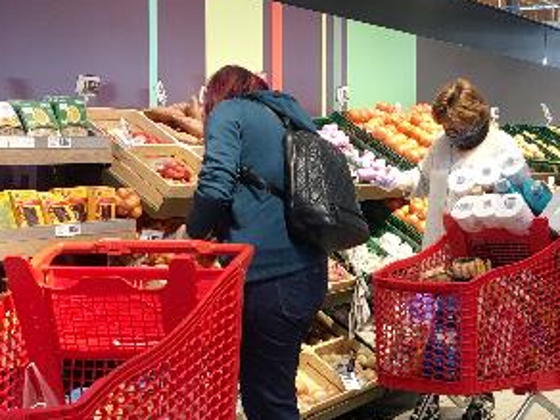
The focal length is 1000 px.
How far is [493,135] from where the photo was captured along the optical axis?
4831mm

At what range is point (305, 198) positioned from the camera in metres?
3.34

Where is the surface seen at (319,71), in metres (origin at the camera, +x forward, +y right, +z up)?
(6.74, 0.27, 0.94)

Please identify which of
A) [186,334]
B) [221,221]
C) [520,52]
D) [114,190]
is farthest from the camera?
[520,52]

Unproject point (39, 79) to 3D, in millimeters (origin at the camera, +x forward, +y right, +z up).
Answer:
(4798, -1130, 618)

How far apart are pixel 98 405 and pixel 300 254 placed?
149 centimetres

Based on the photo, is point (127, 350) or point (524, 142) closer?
point (127, 350)

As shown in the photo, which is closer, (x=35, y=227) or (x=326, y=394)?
(x=35, y=227)

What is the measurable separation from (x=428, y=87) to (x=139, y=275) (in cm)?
589

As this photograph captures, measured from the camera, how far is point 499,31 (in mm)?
10174

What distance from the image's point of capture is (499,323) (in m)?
3.99

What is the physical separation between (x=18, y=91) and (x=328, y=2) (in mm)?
3256

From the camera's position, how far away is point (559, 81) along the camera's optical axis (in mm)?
11040

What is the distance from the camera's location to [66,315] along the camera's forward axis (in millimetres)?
2616

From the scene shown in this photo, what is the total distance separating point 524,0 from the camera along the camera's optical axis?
14614 millimetres

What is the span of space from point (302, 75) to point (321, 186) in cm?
327

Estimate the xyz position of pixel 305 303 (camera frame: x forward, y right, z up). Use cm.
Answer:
(344, 9, -32)

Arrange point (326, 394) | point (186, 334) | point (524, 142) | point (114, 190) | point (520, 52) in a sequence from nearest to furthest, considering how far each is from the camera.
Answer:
point (186, 334) < point (114, 190) < point (326, 394) < point (524, 142) < point (520, 52)

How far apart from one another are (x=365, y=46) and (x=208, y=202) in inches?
167

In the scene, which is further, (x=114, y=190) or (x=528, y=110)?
(x=528, y=110)

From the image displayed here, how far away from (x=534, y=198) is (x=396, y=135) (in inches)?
98.2

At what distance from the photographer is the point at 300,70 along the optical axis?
21.4ft

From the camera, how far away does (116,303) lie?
8.55 ft
